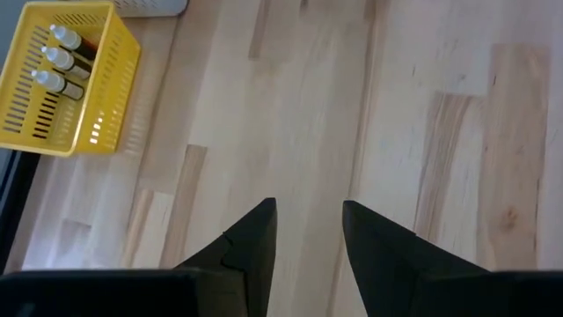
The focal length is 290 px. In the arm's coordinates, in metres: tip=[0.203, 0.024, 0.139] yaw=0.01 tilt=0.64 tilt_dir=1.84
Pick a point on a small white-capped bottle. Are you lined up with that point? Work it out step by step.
Small white-capped bottle: at (54, 82)
Where the gripper would land if lowered vertically: (327, 226)
Offset right in the image ~ -0.275 m
Offset up in the image ~ 0.147 m
Image right, in the arm's axes = (cos(yaw), sin(yaw)) = (cos(0.01), sin(0.01)) = (1.000, 0.010)
Image up, in the arm's axes = (-sin(yaw), cos(yaw)) = (-0.010, 1.000)
Move = offset right * image right + offset up * image up = -0.275 * (1.000, 0.010) + 0.147 * (-0.010, 1.000) = (-0.276, 0.144) m
New position = tip + move = (0.203, 0.024) + (-0.276, 0.144) = (-0.073, 0.168) m
Distance to move = sqrt((-0.276)**2 + 0.144**2) = 0.311 m
Lined up (within 0.02 m)? 0.311 >= 0.02, so no
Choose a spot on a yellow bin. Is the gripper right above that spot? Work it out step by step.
Yellow bin: at (54, 126)
Where the gripper would land if lowered vertically: (327, 226)
Offset right in the image ~ -0.304 m
Offset up in the image ~ 0.113 m
Image right, in the arm's axes = (cos(yaw), sin(yaw)) = (cos(0.01), sin(0.01)) = (1.000, 0.010)
Image up, in the arm's axes = (-sin(yaw), cos(yaw)) = (-0.010, 1.000)
Move = offset right * image right + offset up * image up = -0.304 * (1.000, 0.010) + 0.113 * (-0.010, 1.000) = (-0.305, 0.110) m
New position = tip + move = (0.203, 0.024) + (-0.305, 0.110) = (-0.102, 0.134) m
Distance to move = sqrt((-0.305)**2 + 0.110**2) = 0.324 m
Lined up (within 0.02 m)? 0.324 >= 0.02, so no
